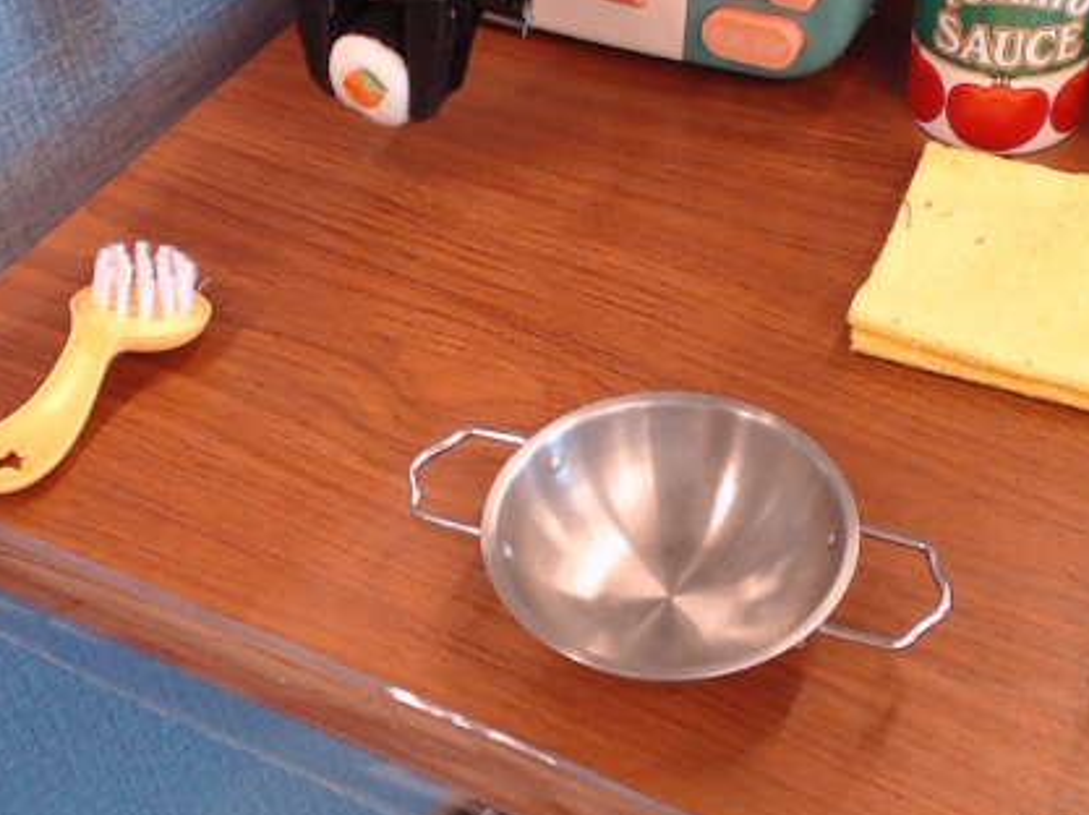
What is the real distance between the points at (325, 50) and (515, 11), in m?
0.07
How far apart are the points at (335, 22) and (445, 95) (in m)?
0.04
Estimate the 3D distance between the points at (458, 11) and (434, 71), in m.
0.02
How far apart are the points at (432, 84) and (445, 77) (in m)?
0.006
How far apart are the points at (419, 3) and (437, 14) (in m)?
0.007
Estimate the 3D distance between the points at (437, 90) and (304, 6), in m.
0.05
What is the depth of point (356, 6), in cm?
54.7
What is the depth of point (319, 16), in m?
0.53
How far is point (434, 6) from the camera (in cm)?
50.7
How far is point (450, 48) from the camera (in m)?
0.52
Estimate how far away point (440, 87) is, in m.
0.53
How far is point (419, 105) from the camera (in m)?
0.54
